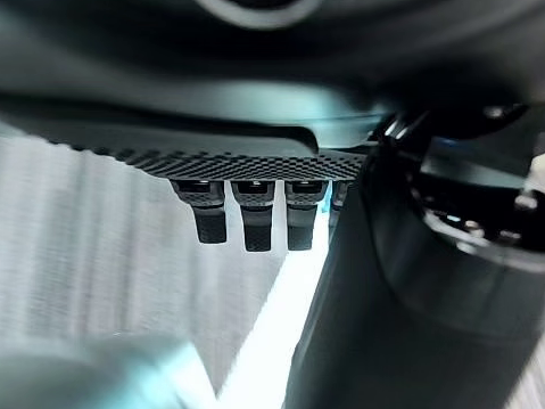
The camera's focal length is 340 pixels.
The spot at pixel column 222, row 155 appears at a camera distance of 8.1 centimeters.
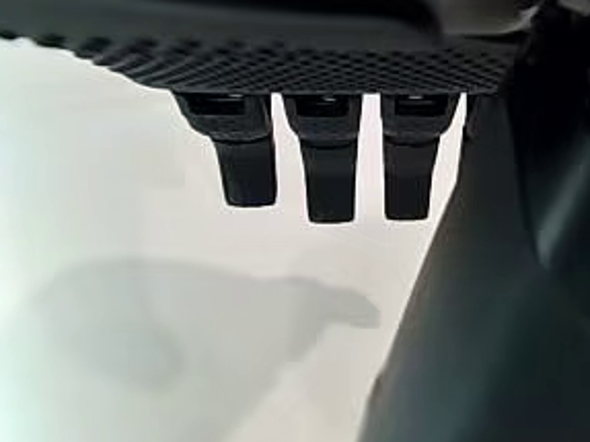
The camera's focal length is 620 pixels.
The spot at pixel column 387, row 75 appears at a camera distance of 8.0 centimeters.
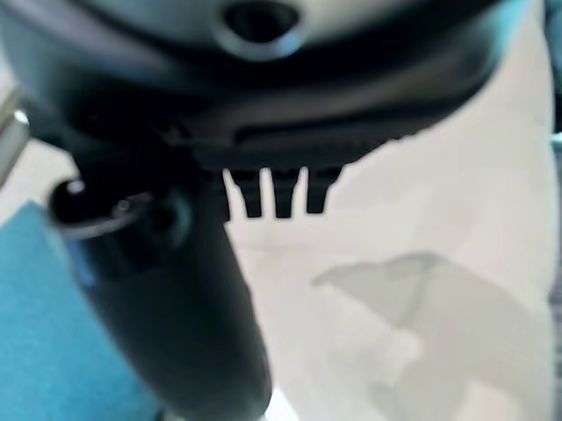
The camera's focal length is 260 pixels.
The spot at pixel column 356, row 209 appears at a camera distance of 32.5 centimeters.
